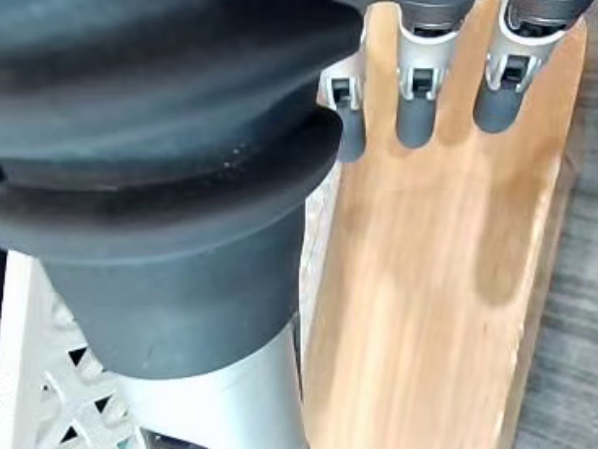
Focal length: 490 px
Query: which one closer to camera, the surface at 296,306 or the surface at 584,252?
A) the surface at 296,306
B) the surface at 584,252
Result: A
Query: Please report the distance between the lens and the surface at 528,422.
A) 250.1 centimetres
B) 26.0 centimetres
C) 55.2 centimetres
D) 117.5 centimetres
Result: C
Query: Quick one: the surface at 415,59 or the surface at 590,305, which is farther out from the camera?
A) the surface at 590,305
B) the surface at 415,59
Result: A
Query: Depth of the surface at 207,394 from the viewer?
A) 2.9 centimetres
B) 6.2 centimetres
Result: B
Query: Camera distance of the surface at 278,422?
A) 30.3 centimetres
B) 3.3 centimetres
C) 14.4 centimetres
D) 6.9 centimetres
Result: D
